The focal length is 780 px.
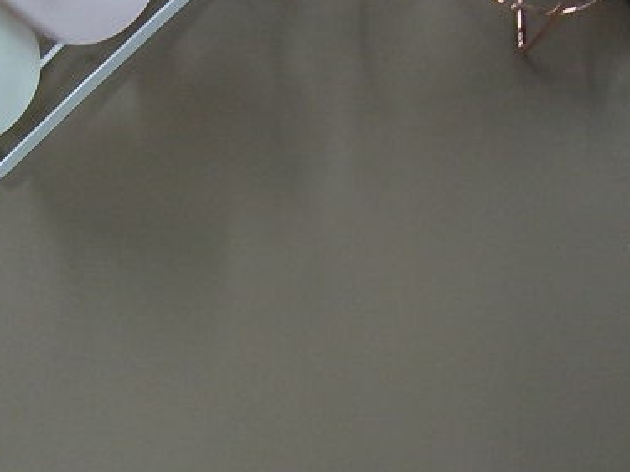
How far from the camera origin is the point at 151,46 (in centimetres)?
44.2

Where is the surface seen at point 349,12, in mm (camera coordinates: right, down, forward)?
(19, -126, 443)

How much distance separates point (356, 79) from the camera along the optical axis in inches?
17.27

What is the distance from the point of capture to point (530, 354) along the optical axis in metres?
0.422

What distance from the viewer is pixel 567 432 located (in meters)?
0.417

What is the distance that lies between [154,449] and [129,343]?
0.058m

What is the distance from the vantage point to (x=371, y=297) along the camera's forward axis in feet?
1.398

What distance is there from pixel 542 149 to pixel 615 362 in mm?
123

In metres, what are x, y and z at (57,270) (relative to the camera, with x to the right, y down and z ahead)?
(-0.141, 0.019, 0.430)

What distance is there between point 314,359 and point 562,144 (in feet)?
0.597

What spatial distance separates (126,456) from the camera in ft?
1.375

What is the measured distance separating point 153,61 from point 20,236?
0.122m

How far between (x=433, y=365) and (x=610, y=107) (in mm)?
175

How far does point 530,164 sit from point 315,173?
0.119 m

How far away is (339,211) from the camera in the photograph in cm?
43.1

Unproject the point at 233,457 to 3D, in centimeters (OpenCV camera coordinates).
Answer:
(-4.4, 12.0, 41.8)

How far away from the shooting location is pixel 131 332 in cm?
42.6

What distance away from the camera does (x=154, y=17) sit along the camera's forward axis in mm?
435
